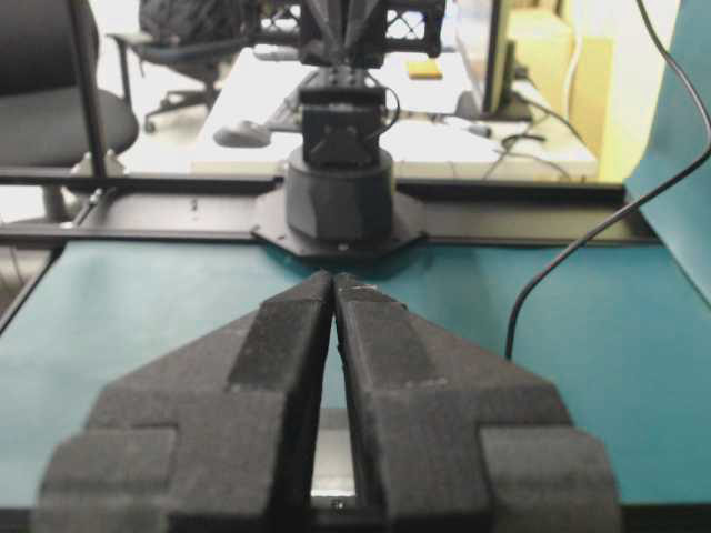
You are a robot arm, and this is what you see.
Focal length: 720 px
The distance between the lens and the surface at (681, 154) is 26.9 inches.
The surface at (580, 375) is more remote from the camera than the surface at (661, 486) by 3.9 inches.
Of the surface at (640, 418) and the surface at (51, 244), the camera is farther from the surface at (51, 244).
